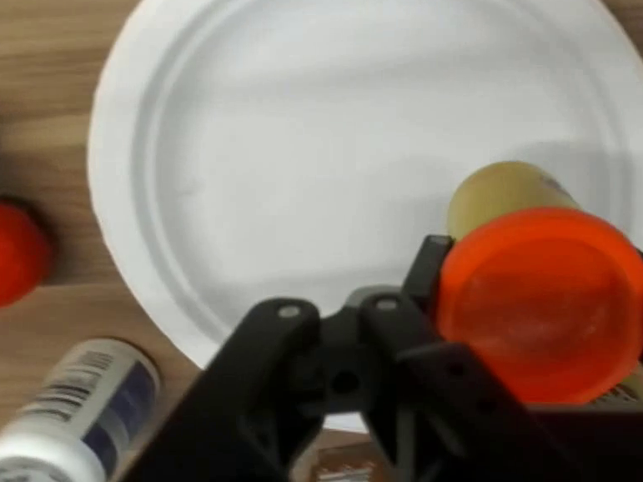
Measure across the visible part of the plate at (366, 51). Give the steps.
Actual span ≈ 20.4 cm
Edges: (88, 174), (633, 47)
Apparent span = sqrt((633 - 88)^2 + (174 - 47)^2) = 560 px
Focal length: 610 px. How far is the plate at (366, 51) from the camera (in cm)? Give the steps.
Distance = focal length * actual span / apparent span = 610 * 20.4 / 560 = 22.2 cm
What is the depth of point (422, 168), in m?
0.24
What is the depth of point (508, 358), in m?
0.14
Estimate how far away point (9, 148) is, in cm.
25.1
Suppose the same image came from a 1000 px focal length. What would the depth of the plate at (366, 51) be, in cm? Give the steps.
Distance = focal length * actual span / apparent span = 1000 * 20.4 / 560 = 36.4 cm
